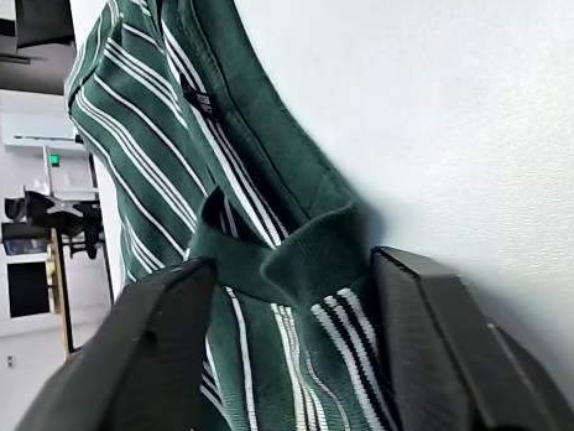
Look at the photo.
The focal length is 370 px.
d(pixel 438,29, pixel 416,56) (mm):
7
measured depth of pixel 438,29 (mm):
90
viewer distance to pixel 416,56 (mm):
94
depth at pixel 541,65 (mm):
75
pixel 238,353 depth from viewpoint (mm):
125
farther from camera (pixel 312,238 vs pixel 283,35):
pixel 283,35
